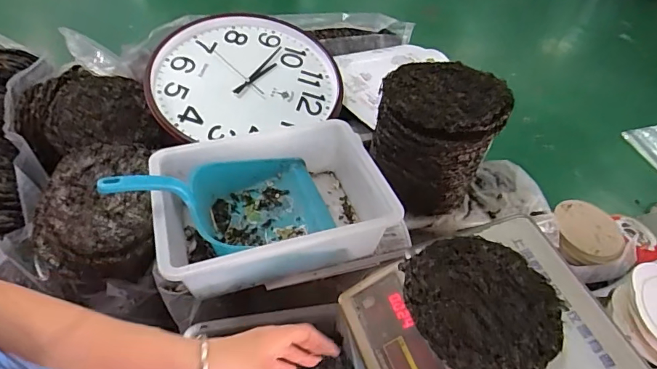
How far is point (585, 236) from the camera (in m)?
0.894
